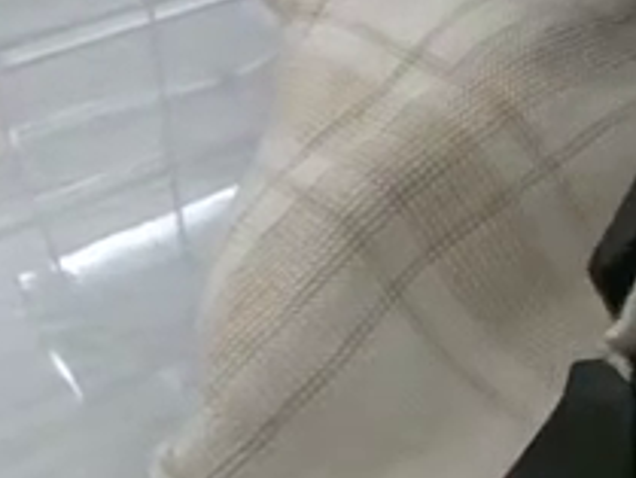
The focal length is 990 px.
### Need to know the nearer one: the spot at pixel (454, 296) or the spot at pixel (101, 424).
the spot at pixel (454, 296)

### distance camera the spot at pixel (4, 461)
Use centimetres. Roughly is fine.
21 centimetres

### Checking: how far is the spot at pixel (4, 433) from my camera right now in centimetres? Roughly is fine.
22 centimetres

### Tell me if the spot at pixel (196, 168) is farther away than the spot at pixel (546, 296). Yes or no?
yes

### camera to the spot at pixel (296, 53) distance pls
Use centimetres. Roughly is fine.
22 centimetres

